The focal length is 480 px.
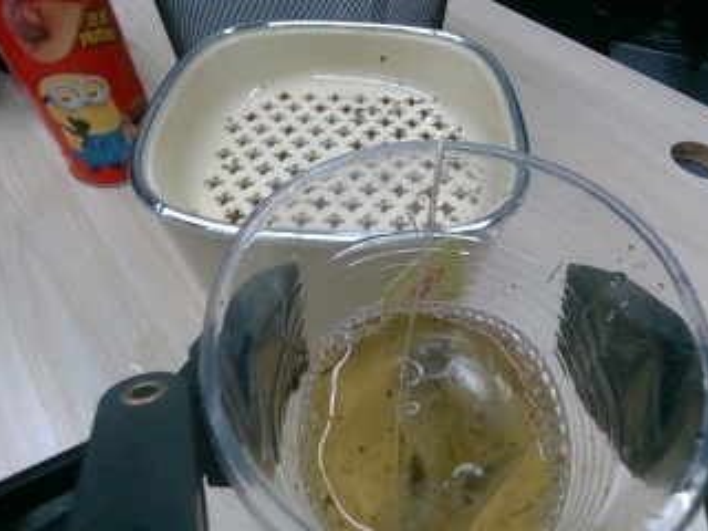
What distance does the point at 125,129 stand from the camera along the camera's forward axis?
0.324 meters

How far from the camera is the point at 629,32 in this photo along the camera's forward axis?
180.0 cm

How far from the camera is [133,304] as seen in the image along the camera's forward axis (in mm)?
286

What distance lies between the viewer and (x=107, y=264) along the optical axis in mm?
305

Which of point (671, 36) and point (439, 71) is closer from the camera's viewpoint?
point (439, 71)

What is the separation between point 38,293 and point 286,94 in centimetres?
18.7

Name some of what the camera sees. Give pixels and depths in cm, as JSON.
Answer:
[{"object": "strainer bowl", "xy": [330, 122], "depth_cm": 23.0}]

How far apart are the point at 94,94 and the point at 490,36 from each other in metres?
0.391

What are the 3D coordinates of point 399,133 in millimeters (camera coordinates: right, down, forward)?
(21, -61, 223)

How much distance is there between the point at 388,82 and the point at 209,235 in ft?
0.458

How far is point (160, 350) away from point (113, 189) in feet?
0.469

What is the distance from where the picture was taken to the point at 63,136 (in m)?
0.317

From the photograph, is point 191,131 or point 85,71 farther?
point 85,71

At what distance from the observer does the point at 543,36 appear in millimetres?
507

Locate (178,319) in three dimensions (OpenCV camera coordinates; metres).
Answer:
(-0.099, 0.031, 0.279)

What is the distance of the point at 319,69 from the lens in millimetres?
244

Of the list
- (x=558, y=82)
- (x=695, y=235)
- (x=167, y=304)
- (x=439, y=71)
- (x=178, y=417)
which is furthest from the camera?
(x=558, y=82)

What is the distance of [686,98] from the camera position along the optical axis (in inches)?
17.17
